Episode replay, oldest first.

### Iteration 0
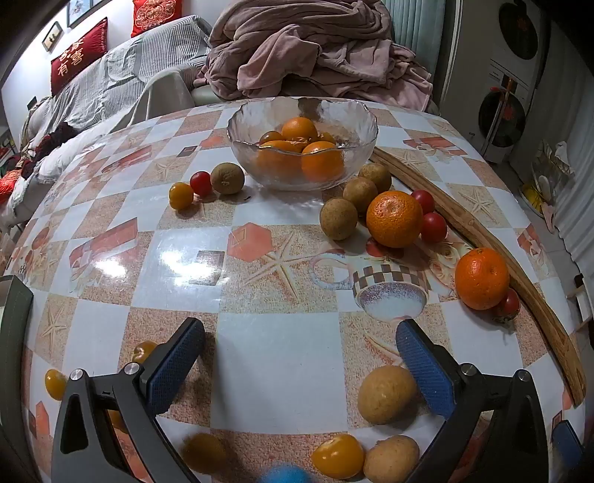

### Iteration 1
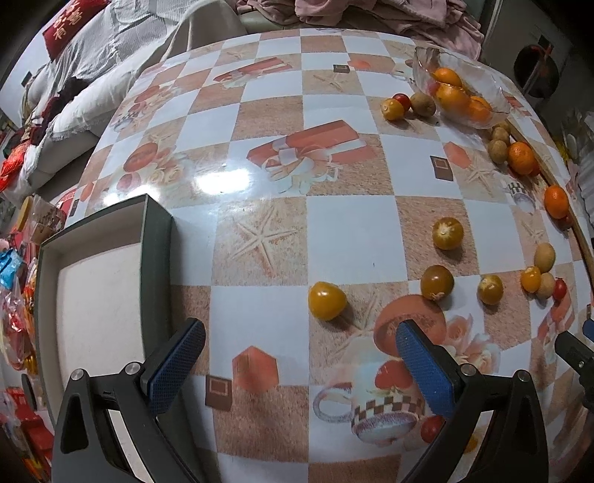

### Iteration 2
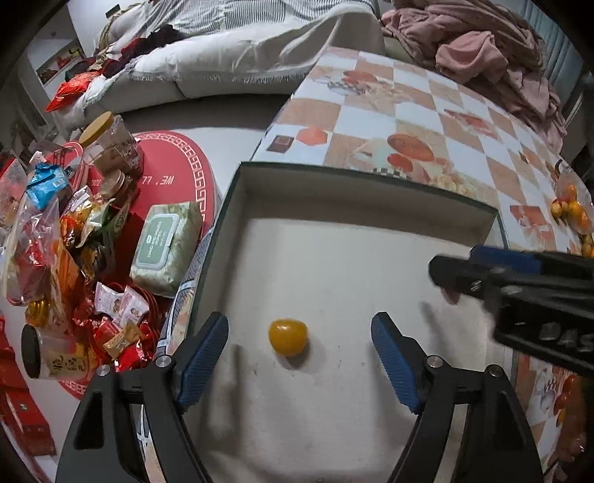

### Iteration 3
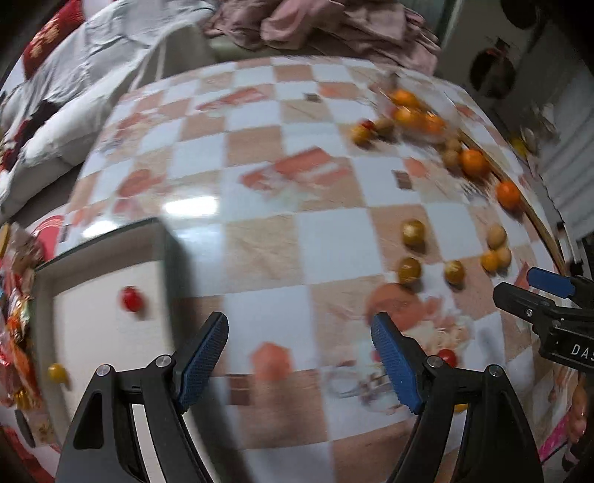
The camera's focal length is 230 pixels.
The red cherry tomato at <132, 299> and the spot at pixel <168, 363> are 11.6 centimetres apart.
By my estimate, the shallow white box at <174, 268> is 16.8 centimetres from the camera.
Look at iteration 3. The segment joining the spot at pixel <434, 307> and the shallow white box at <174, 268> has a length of 22.3 centimetres.
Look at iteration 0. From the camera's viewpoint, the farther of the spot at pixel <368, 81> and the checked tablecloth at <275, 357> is the spot at pixel <368, 81>.
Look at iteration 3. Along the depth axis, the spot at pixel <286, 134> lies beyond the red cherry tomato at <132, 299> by 8.8 centimetres.
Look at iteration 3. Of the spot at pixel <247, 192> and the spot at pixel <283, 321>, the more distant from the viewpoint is the spot at pixel <247, 192>.
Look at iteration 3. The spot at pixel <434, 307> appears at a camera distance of 17.0 centimetres.
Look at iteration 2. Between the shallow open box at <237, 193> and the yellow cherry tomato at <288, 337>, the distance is 9.9 centimetres.
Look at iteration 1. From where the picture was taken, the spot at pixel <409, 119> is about 17.9 centimetres away.
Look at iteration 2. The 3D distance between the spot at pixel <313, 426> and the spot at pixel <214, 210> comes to 38.8 centimetres.
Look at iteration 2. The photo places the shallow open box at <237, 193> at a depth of 14.9 centimetres.
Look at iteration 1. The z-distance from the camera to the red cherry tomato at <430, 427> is 10.3 centimetres.
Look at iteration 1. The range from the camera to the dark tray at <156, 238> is 14.0 centimetres.
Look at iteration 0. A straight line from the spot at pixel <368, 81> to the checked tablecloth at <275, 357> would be 78.3 centimetres long.
